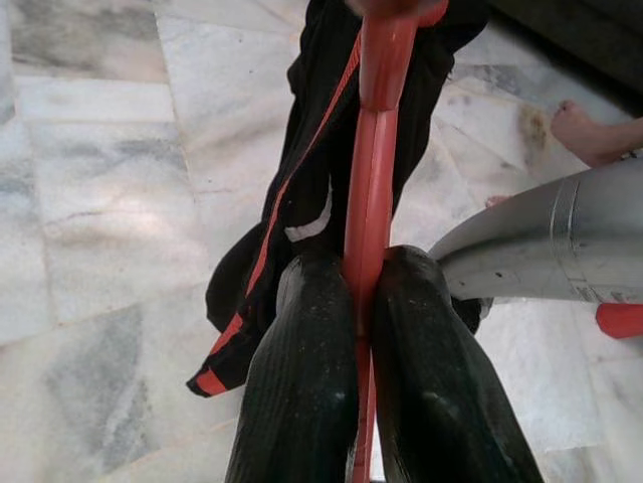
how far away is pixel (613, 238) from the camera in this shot Approximately 27.1cm.
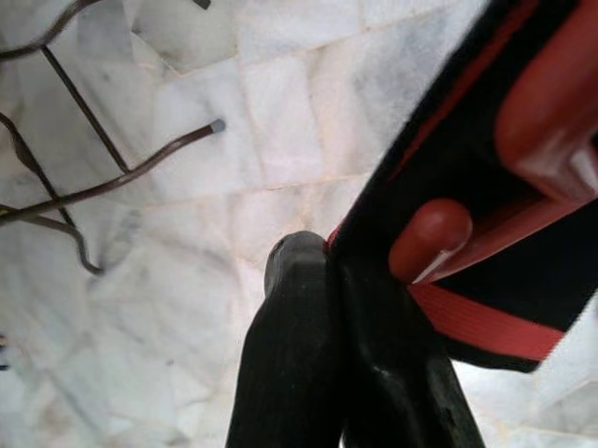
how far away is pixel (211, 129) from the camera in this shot Approximately 84.2cm.
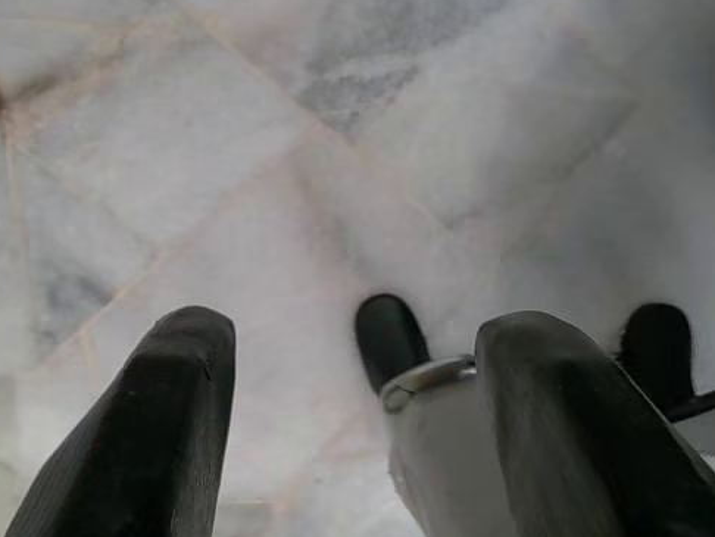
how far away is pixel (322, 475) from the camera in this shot Approximately 67.0cm.
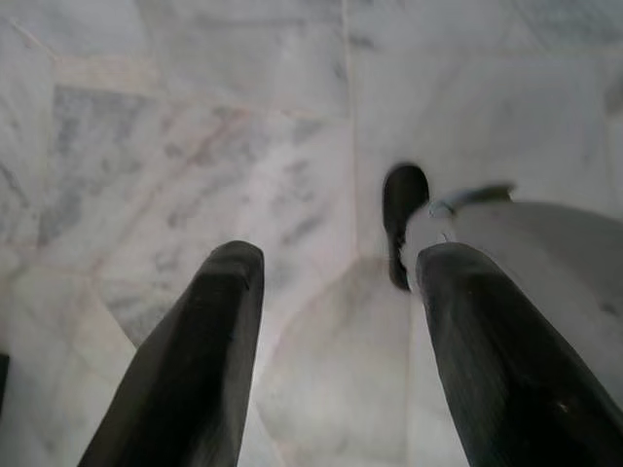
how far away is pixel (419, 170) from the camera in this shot Approximately 60.4cm.
